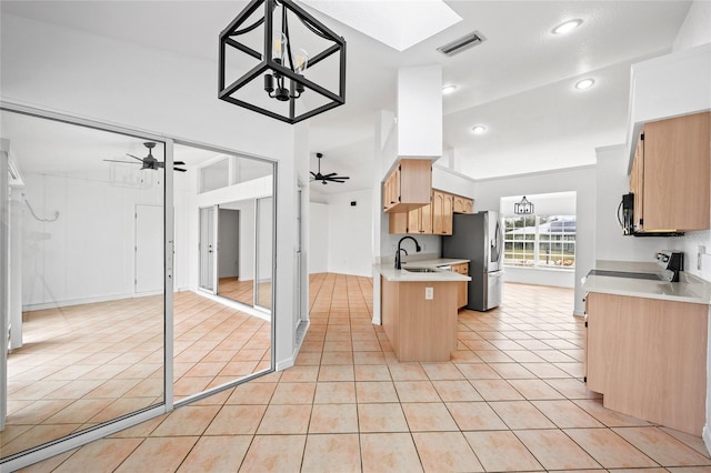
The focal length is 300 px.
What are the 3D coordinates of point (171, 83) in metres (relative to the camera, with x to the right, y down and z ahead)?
(-1.35, -1.12, 2.19)

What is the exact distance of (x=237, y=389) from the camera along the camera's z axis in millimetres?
2527

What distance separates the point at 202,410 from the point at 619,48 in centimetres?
471

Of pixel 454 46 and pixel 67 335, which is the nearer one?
pixel 67 335

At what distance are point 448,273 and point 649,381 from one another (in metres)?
1.68

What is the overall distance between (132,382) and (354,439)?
5.46 ft

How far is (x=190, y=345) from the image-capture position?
11.4ft

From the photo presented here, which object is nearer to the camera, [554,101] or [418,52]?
[418,52]

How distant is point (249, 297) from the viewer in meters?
5.00

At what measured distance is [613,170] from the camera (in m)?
3.96

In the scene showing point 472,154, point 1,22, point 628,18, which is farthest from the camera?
point 472,154

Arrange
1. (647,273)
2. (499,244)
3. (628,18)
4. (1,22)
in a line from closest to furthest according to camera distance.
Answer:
1. (1,22)
2. (628,18)
3. (647,273)
4. (499,244)

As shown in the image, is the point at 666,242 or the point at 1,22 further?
the point at 666,242

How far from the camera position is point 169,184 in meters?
2.25

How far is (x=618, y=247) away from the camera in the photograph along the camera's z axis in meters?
3.87

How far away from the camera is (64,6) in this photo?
5.68 feet

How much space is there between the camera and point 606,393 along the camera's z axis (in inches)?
87.0

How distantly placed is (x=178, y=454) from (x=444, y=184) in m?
5.03

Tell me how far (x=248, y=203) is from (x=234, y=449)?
147 inches

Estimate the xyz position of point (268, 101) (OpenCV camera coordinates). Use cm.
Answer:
(-82, -128, 282)

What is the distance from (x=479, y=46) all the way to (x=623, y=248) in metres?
3.19

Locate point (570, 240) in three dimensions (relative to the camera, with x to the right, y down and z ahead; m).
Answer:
(5.29, 0.10, 7.34)

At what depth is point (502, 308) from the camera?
5.32 m
